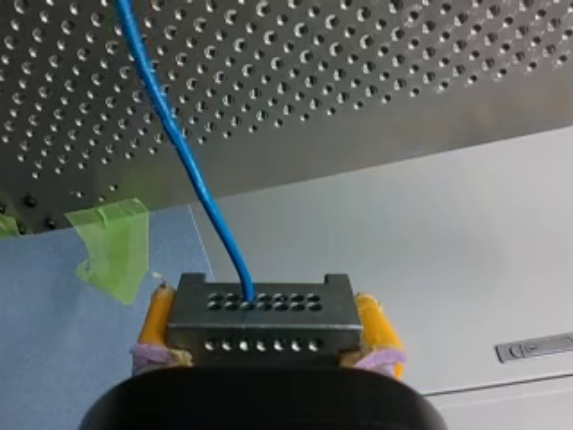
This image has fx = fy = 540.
In camera coordinates, the perforated desk located at x=376, y=81 has a depth of 38.6 centimeters.
Relative to the camera, the point at x=436, y=33 sits at a depth of 36.2 centimeters.
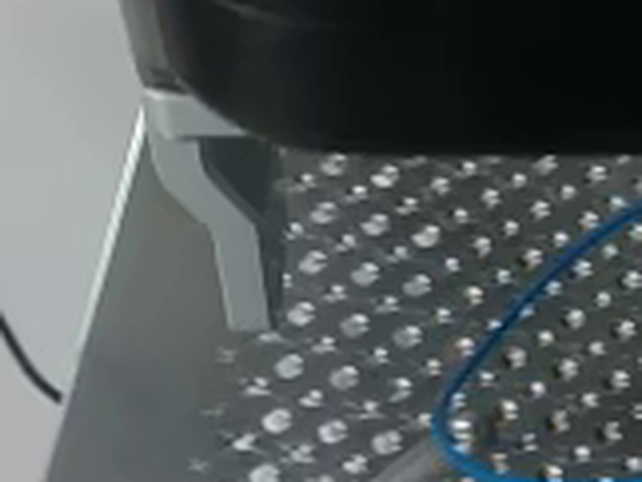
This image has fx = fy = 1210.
In camera coordinates, the point at x=305, y=480 has a depth of 42.6 centimeters.
Relative to the camera, the point at x=600, y=428 sits at a depth of 44.2 centimeters.
